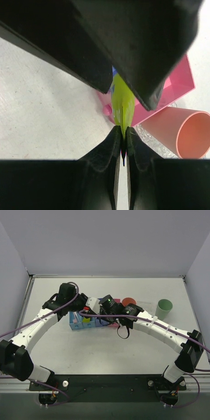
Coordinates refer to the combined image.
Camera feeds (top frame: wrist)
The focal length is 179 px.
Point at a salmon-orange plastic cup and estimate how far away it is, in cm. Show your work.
Pixel: (195, 133)
Opposite edges: (162, 109), (209, 148)
Size in pixels = √((209 - 162)² + (148 - 109)²) = 61 px
Physical size ≈ 10.6 cm
Depth = focal length × physical size / size in pixels = 179 × 10.6 / 61 = 31.1 cm
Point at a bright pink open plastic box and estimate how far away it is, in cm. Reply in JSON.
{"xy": [177, 86], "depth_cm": 37.7}
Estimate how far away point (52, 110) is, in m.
0.30
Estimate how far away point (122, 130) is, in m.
0.13
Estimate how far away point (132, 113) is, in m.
0.15
